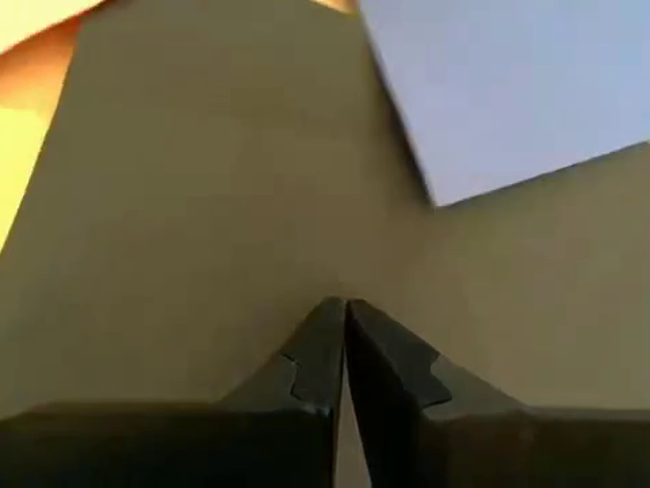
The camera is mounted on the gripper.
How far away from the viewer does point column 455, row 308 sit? It's about 122mm away.
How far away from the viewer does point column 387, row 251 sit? It's about 121mm away.
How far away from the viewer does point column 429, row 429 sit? It's about 53mm away.
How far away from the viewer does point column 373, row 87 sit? It's about 123mm away.
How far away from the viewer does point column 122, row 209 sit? It's about 106mm away.
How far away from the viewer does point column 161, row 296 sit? It's about 106mm away.
